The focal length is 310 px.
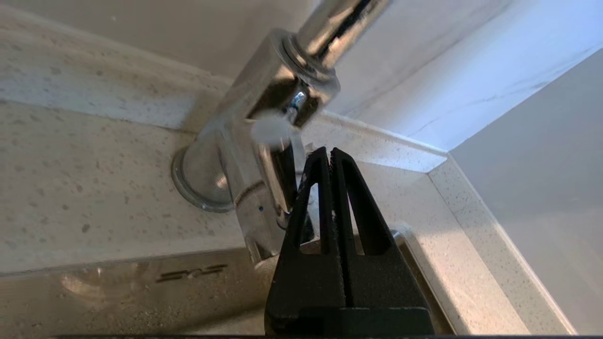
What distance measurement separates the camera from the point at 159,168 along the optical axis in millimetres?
255

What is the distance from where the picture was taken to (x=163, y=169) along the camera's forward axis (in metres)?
0.257

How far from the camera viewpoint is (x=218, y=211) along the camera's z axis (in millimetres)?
260
